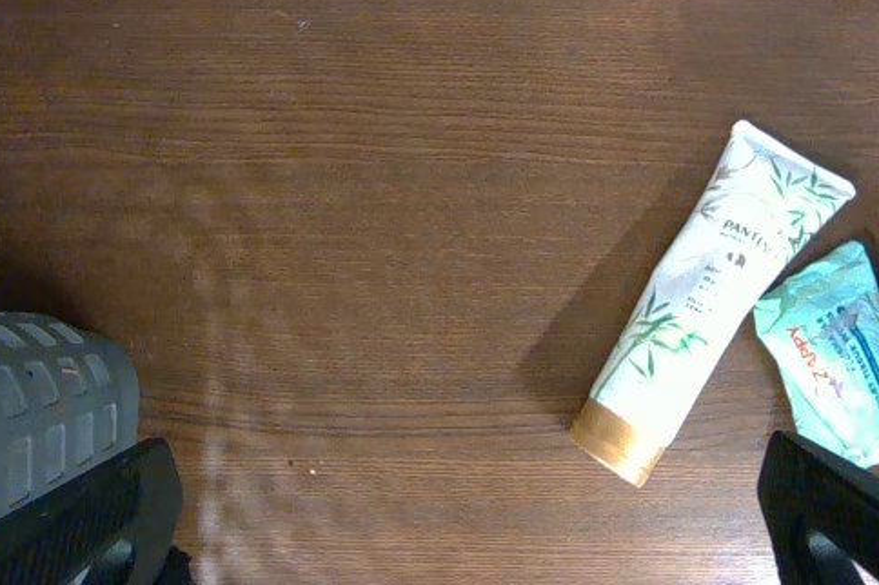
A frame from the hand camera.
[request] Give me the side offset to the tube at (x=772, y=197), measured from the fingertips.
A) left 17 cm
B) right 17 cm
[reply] B
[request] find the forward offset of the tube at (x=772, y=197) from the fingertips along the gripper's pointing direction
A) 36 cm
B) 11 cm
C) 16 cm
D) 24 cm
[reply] D
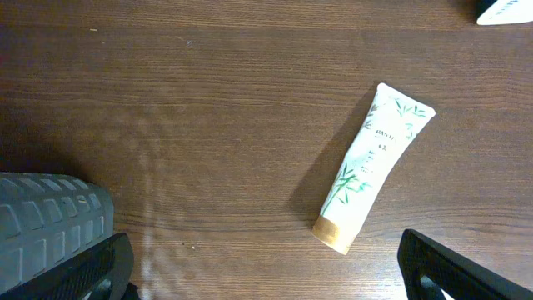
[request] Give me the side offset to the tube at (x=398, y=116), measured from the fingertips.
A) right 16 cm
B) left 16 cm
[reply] A
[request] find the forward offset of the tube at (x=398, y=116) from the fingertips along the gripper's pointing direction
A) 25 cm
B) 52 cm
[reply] A
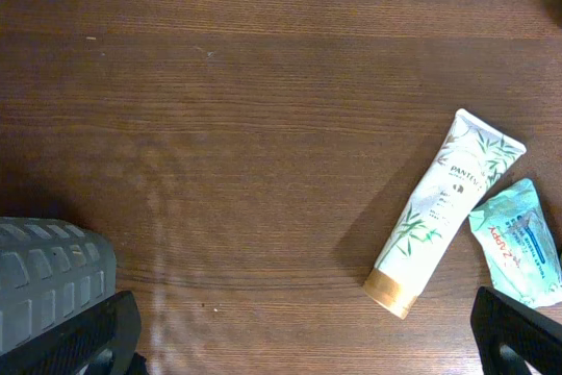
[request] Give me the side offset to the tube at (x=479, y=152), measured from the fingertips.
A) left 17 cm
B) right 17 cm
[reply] B
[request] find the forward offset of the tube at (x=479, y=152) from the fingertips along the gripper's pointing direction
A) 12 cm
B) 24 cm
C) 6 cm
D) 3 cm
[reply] B
